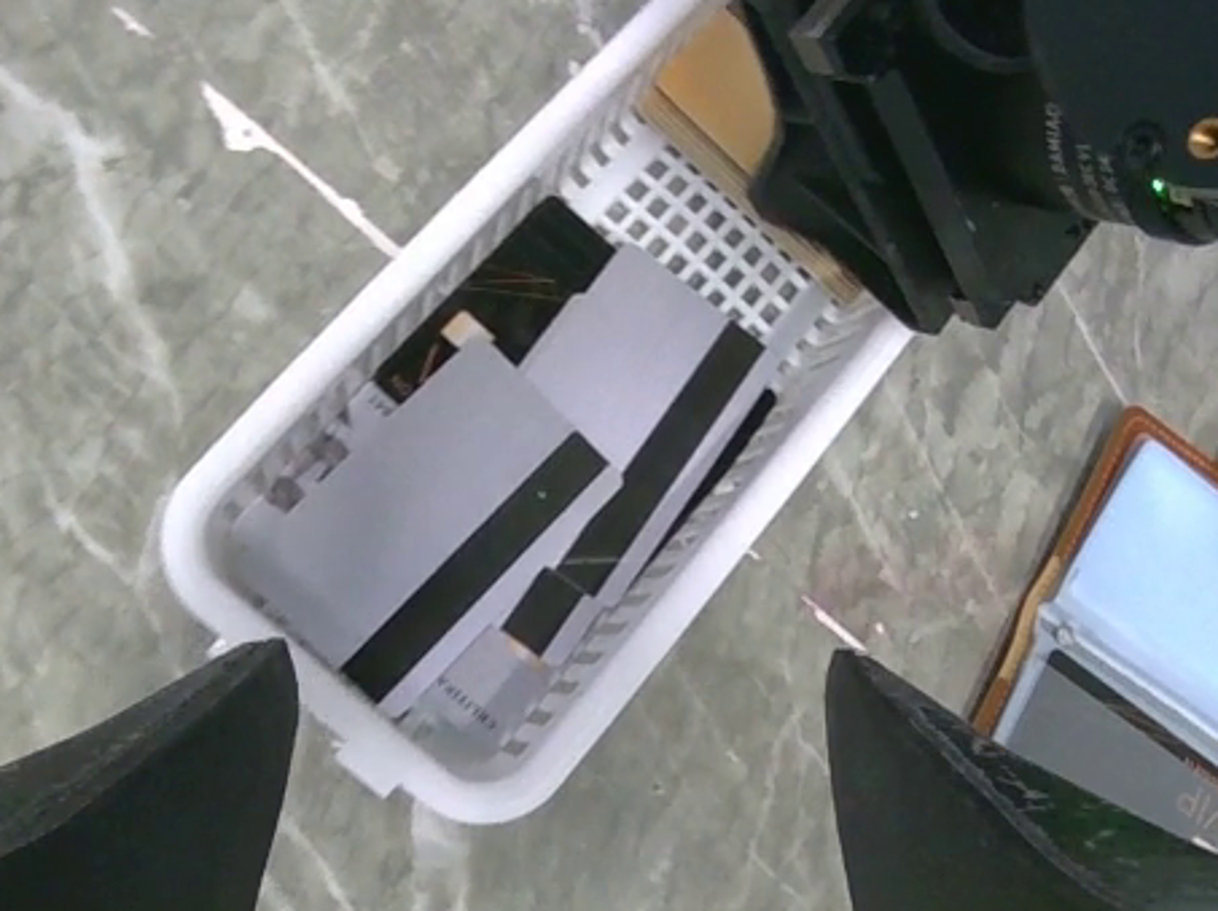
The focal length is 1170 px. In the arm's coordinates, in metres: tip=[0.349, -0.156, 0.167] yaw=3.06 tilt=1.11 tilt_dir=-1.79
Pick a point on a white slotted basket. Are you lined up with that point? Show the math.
White slotted basket: at (668, 210)
Going straight down, the gripper lands at: (428, 724)
Error right in the image: about 0.064 m
Error up in the image: about 0.148 m
Image right, in the arm's axes = (cos(yaw), sin(yaw)) = (cos(3.06), sin(3.06)) = (-0.997, 0.082)
Image up, in the arm's axes = (-sin(yaw), cos(yaw)) = (-0.082, -0.997)
Move = error right * image right + error up * image up = 0.064 * (-0.997, 0.082) + 0.148 * (-0.082, -0.997) = (-0.076, -0.142) m
Goal = tip + move = (0.349, -0.156) + (-0.076, -0.142) = (0.273, -0.298) m
Distance to move = sqrt((-0.076)^2 + (-0.142)^2) = 0.161 m
Lined up (within 0.02 m)? 0.161 >= 0.02, so no
